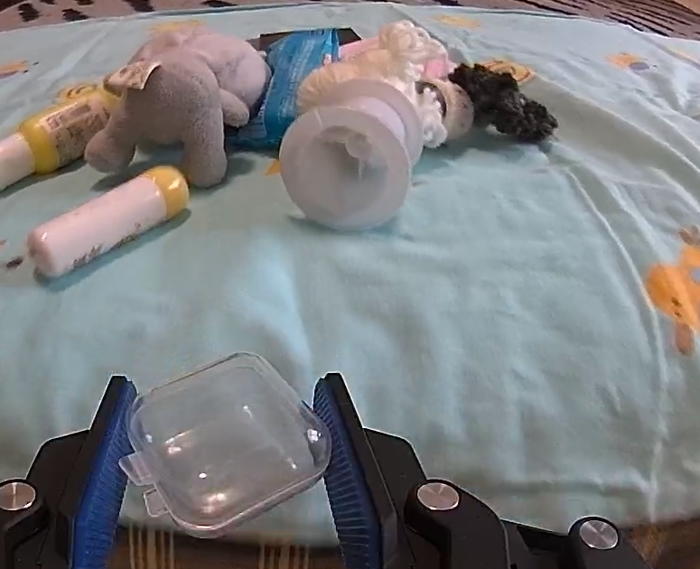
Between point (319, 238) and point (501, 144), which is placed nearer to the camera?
point (319, 238)

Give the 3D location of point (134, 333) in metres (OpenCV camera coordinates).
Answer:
(-0.065, 0.015, 0.159)

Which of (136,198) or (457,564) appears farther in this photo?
(136,198)

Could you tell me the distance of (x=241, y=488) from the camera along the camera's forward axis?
0.095 m

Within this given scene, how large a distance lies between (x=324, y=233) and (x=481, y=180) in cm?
7.8

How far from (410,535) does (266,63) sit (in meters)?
0.248

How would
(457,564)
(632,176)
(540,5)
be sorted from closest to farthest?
(457,564)
(632,176)
(540,5)

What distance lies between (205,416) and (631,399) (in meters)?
0.125

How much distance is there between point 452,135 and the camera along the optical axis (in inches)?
10.10

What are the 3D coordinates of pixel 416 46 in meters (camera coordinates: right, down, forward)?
(0.034, -0.105, 0.233)

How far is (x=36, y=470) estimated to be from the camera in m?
0.077

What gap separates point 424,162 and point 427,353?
11.5 cm

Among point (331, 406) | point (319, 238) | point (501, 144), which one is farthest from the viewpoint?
point (501, 144)

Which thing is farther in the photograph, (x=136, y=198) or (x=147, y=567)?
(x=136, y=198)

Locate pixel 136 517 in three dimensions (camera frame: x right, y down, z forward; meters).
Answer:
(-0.058, 0.068, 0.141)

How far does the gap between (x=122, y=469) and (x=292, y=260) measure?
0.103m

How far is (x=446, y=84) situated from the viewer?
24.8cm

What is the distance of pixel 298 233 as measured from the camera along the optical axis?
199mm

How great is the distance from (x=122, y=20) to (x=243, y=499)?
612mm

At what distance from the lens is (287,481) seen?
0.096m

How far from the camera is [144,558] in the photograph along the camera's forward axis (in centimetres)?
14.4

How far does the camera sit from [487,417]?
0.493 feet

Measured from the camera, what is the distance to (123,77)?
0.193m
